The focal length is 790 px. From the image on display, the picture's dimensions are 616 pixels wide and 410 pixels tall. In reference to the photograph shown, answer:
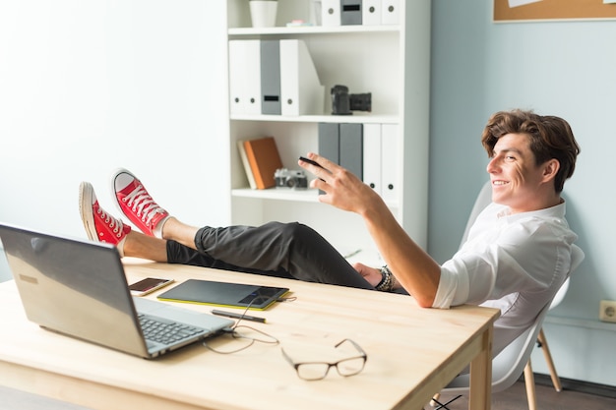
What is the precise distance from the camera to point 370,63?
11.0 ft

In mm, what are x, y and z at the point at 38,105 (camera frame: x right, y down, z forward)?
(-1443, -533, 4250)

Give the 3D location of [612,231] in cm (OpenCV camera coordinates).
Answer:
(117, 10, 306)

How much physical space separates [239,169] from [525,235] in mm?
1728

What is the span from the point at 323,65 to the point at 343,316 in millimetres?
1845

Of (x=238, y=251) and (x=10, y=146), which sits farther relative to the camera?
(x=10, y=146)

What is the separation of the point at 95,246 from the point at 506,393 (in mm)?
2116

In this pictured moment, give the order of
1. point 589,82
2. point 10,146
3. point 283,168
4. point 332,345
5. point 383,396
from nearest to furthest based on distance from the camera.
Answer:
point 383,396 < point 332,345 < point 589,82 < point 283,168 < point 10,146

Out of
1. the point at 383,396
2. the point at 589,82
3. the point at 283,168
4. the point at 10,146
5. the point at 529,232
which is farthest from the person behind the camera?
the point at 10,146

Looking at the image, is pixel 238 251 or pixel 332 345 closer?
pixel 332 345

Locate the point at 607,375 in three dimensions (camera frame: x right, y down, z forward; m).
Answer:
(1.19, 0.68, 3.16)

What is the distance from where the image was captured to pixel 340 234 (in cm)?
358

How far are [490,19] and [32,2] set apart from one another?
95.1 inches

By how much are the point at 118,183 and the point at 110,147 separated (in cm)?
143

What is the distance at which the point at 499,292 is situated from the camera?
1986mm

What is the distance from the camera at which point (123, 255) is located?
2.46 metres

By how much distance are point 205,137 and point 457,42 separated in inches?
51.2

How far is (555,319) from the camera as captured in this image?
10.5 feet

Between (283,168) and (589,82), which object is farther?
(283,168)

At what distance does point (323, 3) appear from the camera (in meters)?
3.15

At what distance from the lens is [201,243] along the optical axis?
2430 mm

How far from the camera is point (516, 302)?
6.91 ft

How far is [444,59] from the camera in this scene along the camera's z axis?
324 cm
